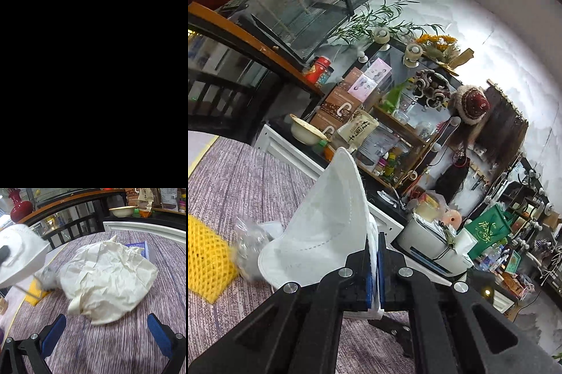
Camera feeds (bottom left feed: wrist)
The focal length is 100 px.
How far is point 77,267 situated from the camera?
146 mm

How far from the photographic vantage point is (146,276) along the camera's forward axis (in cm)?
12.0

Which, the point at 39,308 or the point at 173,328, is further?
the point at 39,308

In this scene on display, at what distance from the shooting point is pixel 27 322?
0.205 metres

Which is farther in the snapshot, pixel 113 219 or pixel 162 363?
pixel 113 219

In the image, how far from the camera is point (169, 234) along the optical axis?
1.216 feet

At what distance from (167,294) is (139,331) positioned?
0.084m

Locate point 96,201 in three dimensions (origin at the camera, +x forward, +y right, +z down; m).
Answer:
(1.049, 0.007, -1.030)

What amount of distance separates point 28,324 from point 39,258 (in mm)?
177

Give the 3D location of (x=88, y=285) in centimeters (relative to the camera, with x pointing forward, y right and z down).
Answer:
(12.3, -0.5, 0.6)

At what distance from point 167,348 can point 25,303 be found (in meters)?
0.344

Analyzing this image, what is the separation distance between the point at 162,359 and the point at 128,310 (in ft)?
0.274

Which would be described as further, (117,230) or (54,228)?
(54,228)

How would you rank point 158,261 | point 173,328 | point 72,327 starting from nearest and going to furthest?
point 173,328 → point 72,327 → point 158,261

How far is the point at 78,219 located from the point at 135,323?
1.396 m

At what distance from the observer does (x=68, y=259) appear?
37.6cm

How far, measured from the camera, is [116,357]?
106 mm

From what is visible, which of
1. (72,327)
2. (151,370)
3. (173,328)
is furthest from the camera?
(72,327)

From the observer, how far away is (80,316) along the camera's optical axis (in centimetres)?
17.5

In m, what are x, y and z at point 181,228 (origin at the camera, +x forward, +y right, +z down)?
(0.304, 0.398, -0.258)

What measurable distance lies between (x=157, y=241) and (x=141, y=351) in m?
0.332

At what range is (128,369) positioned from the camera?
3.44 inches

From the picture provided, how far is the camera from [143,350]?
0.099 metres
